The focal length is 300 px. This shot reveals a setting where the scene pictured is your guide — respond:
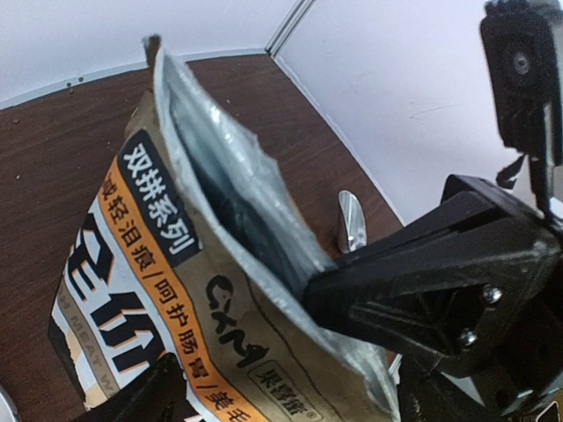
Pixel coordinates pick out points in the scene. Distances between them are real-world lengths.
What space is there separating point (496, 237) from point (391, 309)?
4.3cm

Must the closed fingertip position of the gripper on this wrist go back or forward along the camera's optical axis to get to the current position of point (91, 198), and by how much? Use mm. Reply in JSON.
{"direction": "forward", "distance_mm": 236}

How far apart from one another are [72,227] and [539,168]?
0.419 meters

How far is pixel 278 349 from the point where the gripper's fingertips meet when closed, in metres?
0.010

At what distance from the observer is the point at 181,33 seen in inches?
18.88

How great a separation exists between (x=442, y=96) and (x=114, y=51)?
2.107 feet

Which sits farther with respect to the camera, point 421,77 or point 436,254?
point 421,77

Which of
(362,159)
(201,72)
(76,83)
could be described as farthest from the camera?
(362,159)

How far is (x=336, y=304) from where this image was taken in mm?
90

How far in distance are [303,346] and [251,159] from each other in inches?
2.46

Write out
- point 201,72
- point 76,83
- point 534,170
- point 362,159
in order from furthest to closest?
point 362,159 → point 201,72 → point 76,83 → point 534,170

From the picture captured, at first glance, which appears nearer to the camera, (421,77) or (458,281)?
(458,281)

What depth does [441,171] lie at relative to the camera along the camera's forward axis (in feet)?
1.975

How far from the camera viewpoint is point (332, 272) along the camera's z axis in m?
0.093

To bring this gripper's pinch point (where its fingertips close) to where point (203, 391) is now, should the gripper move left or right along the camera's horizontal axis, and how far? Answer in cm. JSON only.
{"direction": "left", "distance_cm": 3.4}

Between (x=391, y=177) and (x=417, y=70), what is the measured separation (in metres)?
0.263

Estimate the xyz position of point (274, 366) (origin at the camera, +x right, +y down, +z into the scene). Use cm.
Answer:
(-0.5, 5.2, 9.6)

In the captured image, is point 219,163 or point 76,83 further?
point 76,83

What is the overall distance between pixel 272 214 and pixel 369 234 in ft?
1.708

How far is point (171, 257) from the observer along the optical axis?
91 millimetres

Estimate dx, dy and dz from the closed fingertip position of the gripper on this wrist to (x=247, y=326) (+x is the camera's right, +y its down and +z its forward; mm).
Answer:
(-15, -17, 2)

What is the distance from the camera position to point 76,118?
1.158ft

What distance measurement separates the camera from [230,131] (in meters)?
0.085

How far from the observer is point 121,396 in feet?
0.198

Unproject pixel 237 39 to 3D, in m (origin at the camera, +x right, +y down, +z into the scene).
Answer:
(-0.121, -0.424, 0.600)

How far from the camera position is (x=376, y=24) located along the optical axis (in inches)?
20.93

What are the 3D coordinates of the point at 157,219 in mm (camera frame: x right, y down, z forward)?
(-42, 0, 90)
